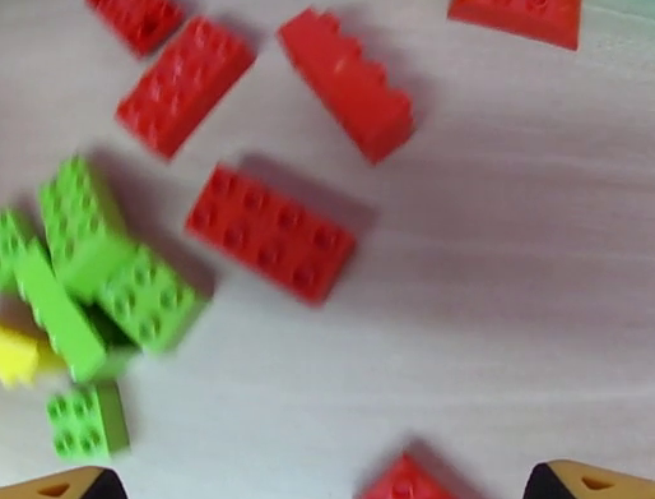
The distance from the camera to the surface at (607, 60) is 21.2 cm.
From the look of it, the surface at (250, 456) is 21.5 cm from the camera.
The surface at (180, 347) sits 22.8 cm from the camera.
From the viewpoint of this photo, the surface at (108, 260) is 20.6 cm away.
The estimated depth of the surface at (488, 208) from the camera is 21.3 cm.
